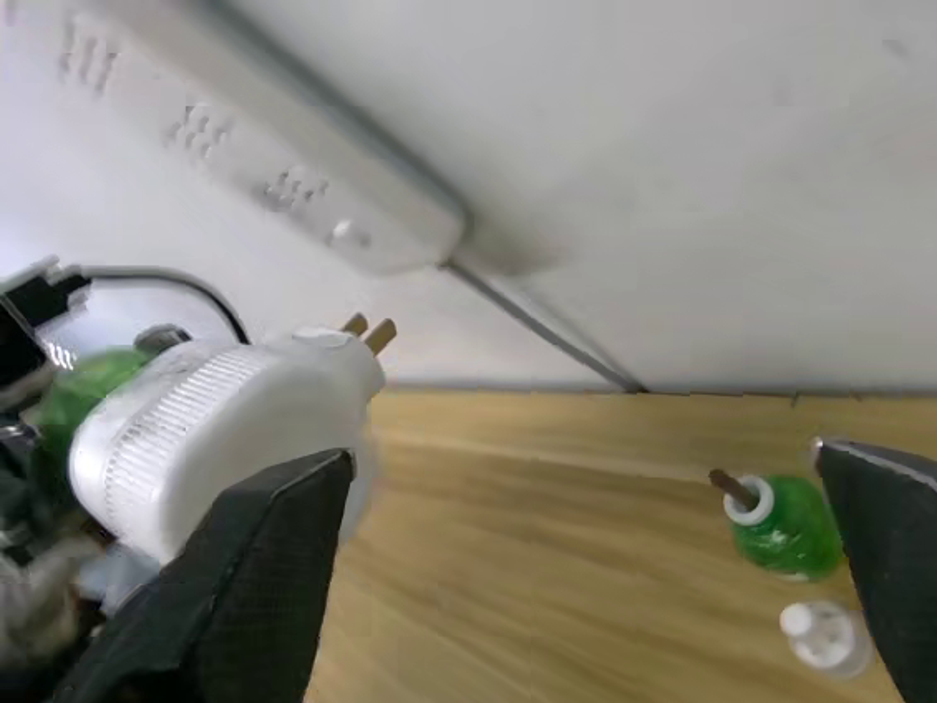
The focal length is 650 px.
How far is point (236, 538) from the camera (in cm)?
6.9
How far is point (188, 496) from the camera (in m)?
0.130
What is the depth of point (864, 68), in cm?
15.9
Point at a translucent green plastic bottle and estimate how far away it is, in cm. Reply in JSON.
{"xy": [786, 534], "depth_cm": 25.6}
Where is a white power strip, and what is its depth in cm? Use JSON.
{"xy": [219, 103], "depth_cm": 23.5}
